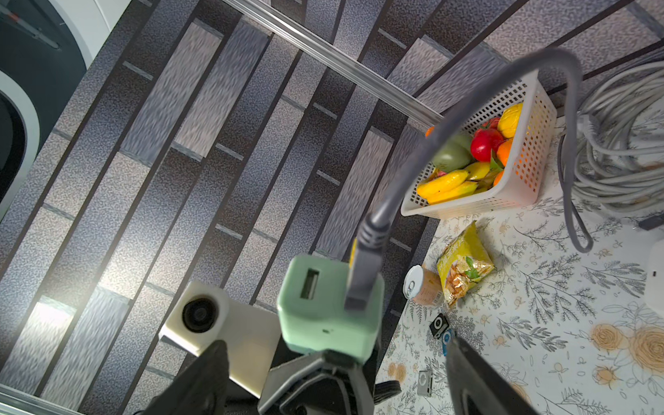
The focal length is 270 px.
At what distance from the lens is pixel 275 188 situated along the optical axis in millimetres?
727

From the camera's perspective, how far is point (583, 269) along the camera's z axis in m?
0.36

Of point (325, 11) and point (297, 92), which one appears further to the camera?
point (297, 92)

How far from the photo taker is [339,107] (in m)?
0.76

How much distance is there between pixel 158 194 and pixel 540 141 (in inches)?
32.58

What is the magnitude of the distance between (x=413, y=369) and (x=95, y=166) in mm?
847

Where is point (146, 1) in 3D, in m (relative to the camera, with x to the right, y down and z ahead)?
(-0.464, -0.481, 0.670)

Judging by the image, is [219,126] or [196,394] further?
[219,126]

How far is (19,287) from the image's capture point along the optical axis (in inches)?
24.75

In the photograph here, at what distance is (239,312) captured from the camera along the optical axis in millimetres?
192

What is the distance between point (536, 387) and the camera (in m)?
0.36

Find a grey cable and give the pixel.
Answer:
(438, 130)

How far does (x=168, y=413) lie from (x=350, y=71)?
2.603ft

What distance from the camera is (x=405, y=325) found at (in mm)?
684

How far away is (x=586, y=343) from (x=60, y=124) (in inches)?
40.97

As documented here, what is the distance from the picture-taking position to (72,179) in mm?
640

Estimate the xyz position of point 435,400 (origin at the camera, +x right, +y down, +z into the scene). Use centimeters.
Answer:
(18.7, 32.5, 50.0)

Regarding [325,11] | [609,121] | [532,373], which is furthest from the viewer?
[325,11]
